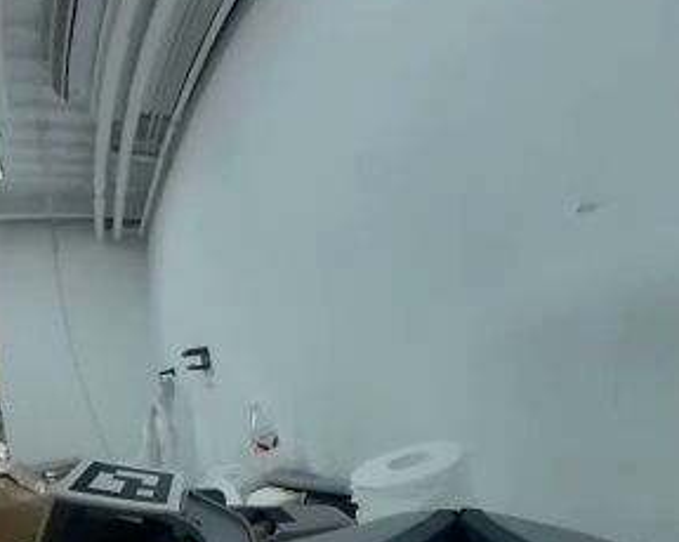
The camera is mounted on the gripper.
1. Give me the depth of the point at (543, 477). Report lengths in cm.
Around 34.4 cm.
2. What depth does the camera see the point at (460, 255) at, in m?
Around 0.486 m.
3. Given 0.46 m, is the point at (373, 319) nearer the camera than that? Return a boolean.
False
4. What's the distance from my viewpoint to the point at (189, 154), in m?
Around 2.036 m.
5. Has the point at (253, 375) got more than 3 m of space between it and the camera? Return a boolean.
False
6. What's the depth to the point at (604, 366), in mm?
Around 300 mm.
